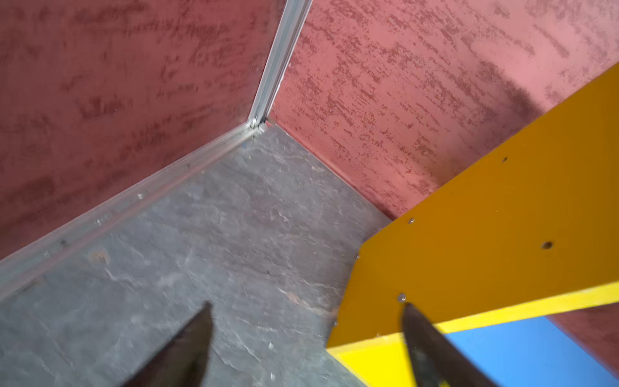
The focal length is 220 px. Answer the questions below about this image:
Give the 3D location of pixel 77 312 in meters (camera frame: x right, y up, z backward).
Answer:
(-0.230, -0.112, -0.218)

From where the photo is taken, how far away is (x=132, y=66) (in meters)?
0.230

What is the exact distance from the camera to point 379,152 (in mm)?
502

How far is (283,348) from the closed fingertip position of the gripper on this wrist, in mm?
238

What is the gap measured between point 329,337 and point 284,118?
456mm

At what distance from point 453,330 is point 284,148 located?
425 millimetres

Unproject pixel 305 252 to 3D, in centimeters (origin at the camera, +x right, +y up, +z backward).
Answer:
(-0.3, -9.8, -38.0)

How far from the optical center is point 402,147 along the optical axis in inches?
18.64

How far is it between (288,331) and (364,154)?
381mm

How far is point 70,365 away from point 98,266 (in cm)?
8.6

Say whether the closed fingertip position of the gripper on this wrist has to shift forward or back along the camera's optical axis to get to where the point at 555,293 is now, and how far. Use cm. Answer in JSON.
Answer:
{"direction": "forward", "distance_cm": 3.4}

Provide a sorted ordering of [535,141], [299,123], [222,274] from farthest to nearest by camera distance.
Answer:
[299,123] → [222,274] → [535,141]

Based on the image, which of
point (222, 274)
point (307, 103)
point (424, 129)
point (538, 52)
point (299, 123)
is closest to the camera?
point (222, 274)

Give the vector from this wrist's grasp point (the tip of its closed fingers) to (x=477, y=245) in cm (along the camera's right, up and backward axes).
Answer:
(15.8, 0.5, -10.7)

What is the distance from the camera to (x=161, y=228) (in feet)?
0.967

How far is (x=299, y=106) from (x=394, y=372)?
0.512 meters

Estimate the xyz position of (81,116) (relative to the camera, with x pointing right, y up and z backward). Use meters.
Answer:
(-0.228, 0.071, -0.219)

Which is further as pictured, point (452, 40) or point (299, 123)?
point (299, 123)

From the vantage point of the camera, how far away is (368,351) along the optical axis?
0.323 m

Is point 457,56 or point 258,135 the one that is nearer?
point 457,56

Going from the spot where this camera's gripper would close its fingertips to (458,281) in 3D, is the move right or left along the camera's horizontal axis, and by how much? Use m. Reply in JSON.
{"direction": "right", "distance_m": 0.135}

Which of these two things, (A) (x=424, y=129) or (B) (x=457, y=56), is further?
(A) (x=424, y=129)

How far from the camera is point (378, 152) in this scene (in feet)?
1.653

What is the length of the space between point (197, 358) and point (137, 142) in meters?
0.317

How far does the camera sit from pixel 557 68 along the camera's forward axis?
1.054 ft

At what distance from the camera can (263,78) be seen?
1.610ft

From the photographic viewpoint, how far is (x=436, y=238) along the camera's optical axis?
0.851 feet
